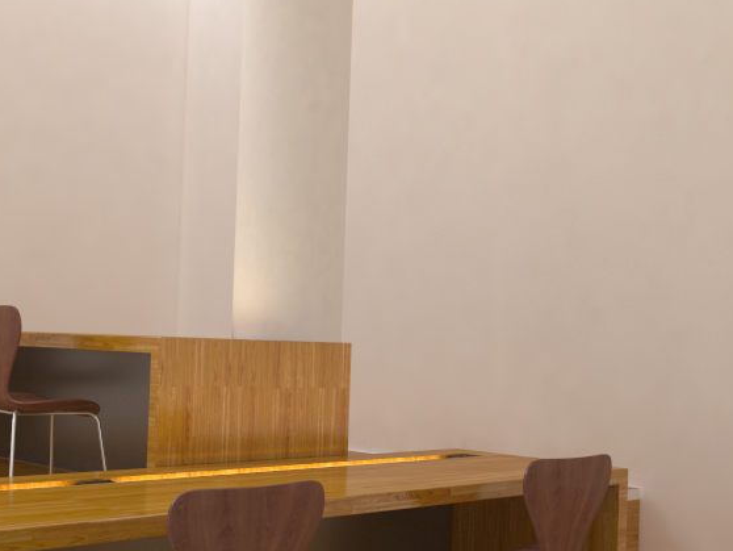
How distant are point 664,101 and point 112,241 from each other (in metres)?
3.80

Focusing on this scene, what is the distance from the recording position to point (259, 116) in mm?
4469

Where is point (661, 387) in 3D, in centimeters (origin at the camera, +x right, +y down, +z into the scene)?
(131, 50, 509)

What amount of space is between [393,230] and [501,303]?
0.88 m

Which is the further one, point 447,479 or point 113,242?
point 113,242

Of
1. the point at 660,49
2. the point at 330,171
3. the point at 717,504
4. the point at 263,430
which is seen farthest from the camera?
the point at 660,49

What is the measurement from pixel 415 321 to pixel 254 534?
394 centimetres

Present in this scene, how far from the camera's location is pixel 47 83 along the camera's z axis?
725cm

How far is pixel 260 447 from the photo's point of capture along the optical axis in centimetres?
370

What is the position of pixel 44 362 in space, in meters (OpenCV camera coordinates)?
(-1.47, 0.40, 5.43)

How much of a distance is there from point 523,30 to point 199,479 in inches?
135

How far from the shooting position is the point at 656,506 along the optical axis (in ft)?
16.6

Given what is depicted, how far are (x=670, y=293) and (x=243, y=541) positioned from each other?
3232 millimetres

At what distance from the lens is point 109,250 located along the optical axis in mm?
7513

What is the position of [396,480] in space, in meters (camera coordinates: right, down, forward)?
(0.08, 0.57, 3.24)

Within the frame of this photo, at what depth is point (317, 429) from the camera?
386 cm

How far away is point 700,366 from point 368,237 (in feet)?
7.29

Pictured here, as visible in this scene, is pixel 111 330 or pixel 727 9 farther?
pixel 111 330

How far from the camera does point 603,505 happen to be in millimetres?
3744

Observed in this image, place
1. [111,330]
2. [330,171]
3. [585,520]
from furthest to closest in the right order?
1. [111,330]
2. [330,171]
3. [585,520]

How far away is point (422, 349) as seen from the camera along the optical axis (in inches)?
243

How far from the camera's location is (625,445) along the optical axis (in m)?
5.21

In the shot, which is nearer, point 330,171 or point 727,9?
point 330,171
